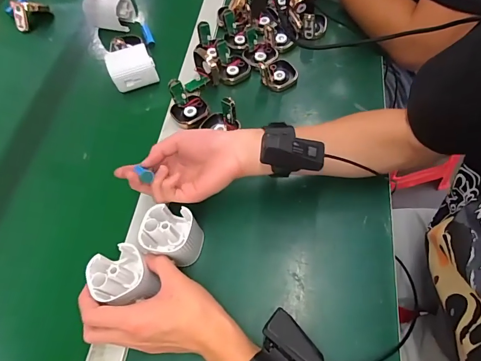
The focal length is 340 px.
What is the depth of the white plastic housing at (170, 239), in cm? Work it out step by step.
Edges: (138, 235), (204, 235)
True size ≈ 7.7 cm
Apparent size = 204 - 138 = 66 px
Depth = focal length * true size / apparent size = 340 * 7.7 / 66 = 39.7 cm
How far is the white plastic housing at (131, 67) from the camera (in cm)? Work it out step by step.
Edges: (109, 74), (153, 60)
True size ≈ 7.4 cm
Apparent size = sqrt((153 - 109)^2 + (74 - 60)^2) = 46 px
Depth = focal length * true size / apparent size = 340 * 7.4 / 46 = 54.7 cm
